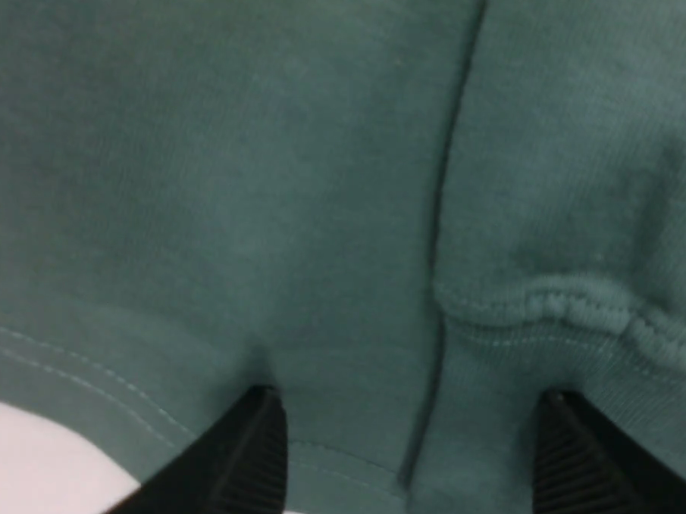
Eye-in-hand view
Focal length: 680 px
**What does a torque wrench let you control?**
How tightly a bolt is turned

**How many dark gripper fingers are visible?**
Two

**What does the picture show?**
A close-up of dark green fabric with stitched seams, with two blurry dark gripper fingers at the bottom edge and a pale surface in the lower left corner.

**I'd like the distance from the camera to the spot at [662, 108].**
~75 mm.

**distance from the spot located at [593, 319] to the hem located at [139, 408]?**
~81 mm.

